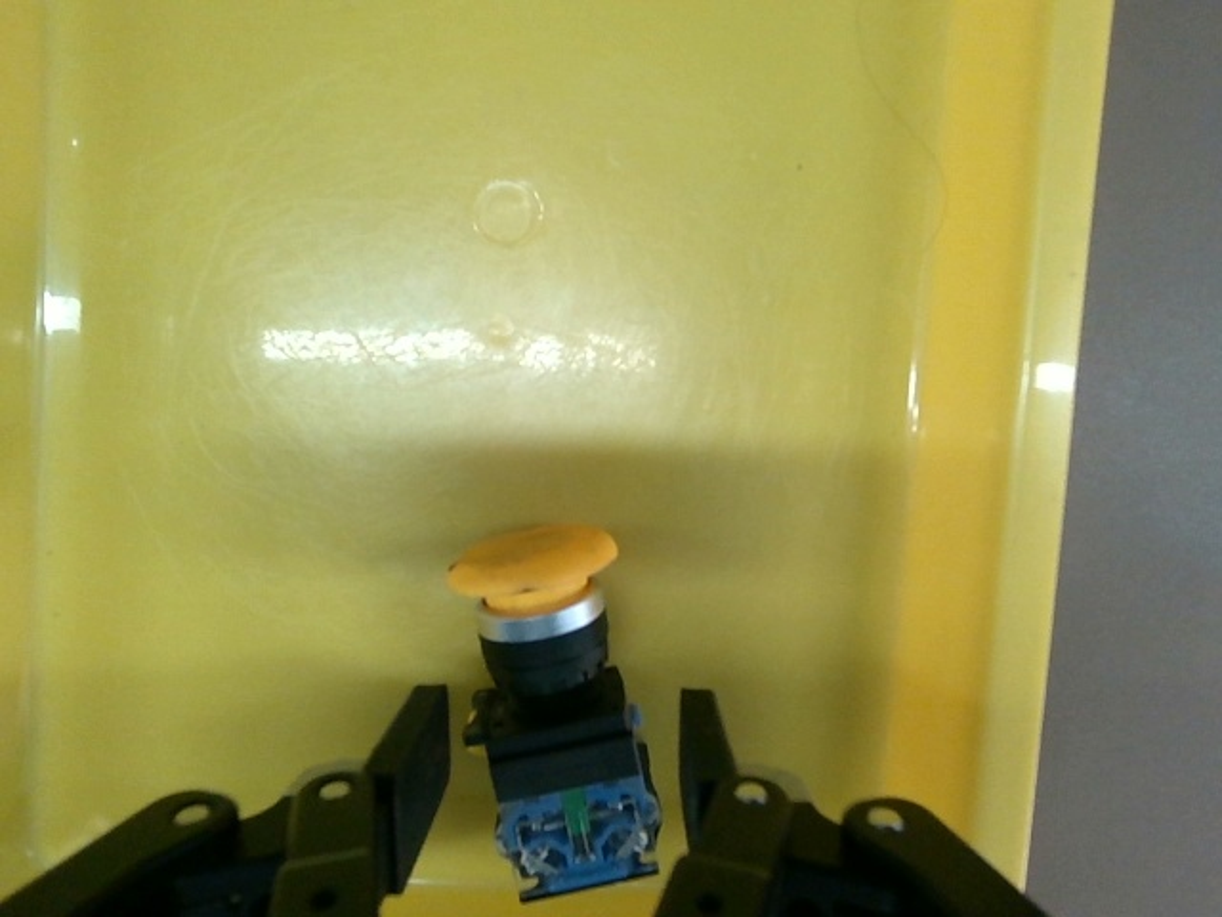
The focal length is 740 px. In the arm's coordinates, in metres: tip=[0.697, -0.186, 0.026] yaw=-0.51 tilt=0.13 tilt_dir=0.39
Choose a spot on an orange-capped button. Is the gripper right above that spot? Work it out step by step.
Orange-capped button: at (543, 629)
Going straight down, the gripper lands at: (567, 729)
Gap right in the image ≈ -0.006 m
Gap up in the image ≈ 0.023 m
Image right, in the arm's axes = (cos(yaw), sin(yaw)) = (cos(-0.51), sin(-0.51)) = (0.873, -0.488)
Image up, in the arm's axes = (-sin(yaw), cos(yaw)) = (0.488, 0.873)
Move = gap right * image right + gap up * image up = -0.006 * (0.873, -0.488) + 0.023 * (0.488, 0.873) = (0.006, 0.023) m
Target = tip + move = (0.697, -0.186) + (0.006, 0.023) = (0.703, -0.163) m
Distance to move = sqrt(0.006^2 + 0.023^2) = 0.024 m
Lined up (within 0.02 m)? 0.024 >= 0.02, so no
